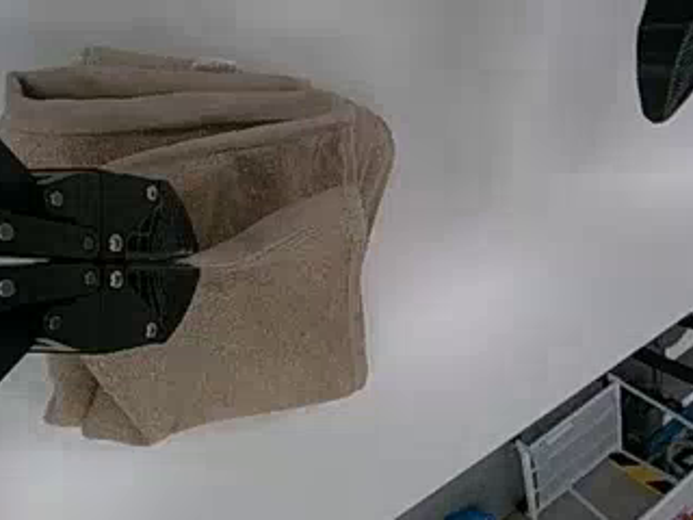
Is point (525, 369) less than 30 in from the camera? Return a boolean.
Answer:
True
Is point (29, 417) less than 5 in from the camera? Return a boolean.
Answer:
False
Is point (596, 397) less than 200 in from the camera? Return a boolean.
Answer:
True
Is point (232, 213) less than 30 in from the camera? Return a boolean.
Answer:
True
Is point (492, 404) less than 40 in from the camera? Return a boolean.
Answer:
True
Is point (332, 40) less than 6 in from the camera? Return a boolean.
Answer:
False
